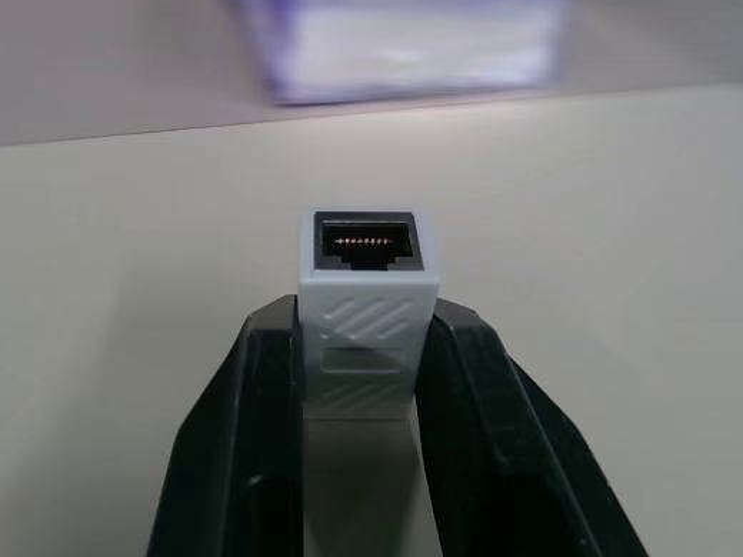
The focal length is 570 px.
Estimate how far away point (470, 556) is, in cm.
6.6
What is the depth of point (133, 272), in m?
0.120
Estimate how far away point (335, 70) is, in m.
0.158
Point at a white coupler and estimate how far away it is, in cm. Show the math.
Location: (365, 313)
Endpoints: (299, 315), (432, 315)
Size in the image = 432 - 299 = 133 px
Actual size ~ 1.9 cm
Distance from the camera = focal length * actual size / size in the image = 570 * 1.9 / 133 = 8.1 cm
